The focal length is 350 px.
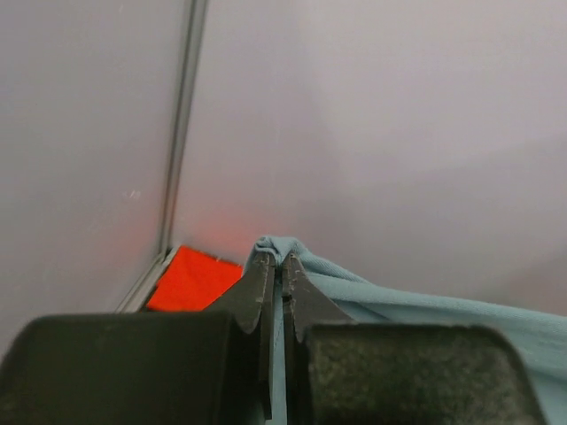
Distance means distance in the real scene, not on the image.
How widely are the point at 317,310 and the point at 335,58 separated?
2.175ft

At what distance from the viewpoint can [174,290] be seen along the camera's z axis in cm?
79.3

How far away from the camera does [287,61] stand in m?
0.673

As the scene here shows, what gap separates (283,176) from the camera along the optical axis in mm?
810

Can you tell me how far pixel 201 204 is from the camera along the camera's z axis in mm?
888

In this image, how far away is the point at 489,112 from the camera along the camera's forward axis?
66.3cm

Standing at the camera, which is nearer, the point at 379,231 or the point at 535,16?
the point at 535,16

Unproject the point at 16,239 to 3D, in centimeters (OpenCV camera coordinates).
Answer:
(-30.9, 2.7, 39.3)

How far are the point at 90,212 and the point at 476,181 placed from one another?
748 millimetres

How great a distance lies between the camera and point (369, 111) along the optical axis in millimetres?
699

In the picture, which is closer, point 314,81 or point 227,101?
point 314,81

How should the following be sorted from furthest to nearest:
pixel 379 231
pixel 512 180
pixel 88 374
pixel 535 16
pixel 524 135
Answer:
1. pixel 379 231
2. pixel 512 180
3. pixel 524 135
4. pixel 535 16
5. pixel 88 374

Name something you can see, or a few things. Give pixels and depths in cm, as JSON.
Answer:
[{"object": "folded orange-red t-shirt", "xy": [196, 279], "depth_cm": 83.6}]

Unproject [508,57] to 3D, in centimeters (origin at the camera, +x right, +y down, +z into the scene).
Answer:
(40.0, -28.2, 60.9)

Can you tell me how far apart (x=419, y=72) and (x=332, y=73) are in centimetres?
16.3

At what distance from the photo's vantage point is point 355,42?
636 millimetres

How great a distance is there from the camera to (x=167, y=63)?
628 mm

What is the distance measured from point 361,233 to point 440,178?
0.731 feet
